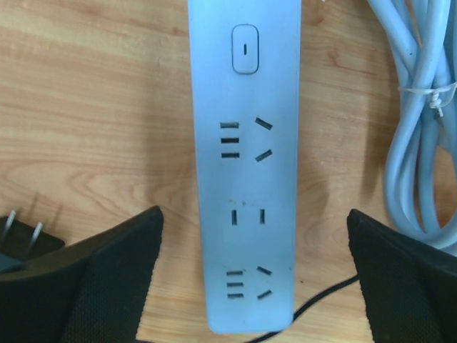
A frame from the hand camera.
Moving the center of a region of interest from the pale grey power strip located at (245, 31) over to the plug located at (5, 243), is the horizontal move to the left or right?
(A) left (B) right
(A)
To move the plug located at (5, 243) farther from the frame's centre, would a left or right pan of the camera help?
(A) left (B) right
(B)
Ranked by vertical place in the image, with rank 1 nearest the top edge, which of the pale grey power strip located at (245, 31) or the plug located at (5, 243) has the lower-numbered rank?
(A) the plug (B) the pale grey power strip
(B)
